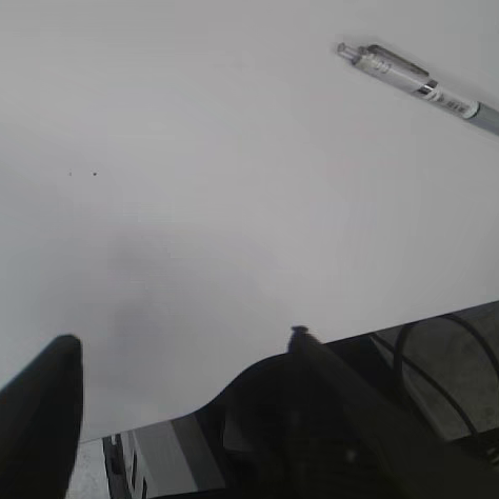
Suppose you drive the end effector forward by 50 cm. Would you still come up short of the grey pen?
No
Up or down from the gripper's aim in the wrist cam: how far to the grey pen? Round it.
6 cm up
am i left of the grey pen
Yes
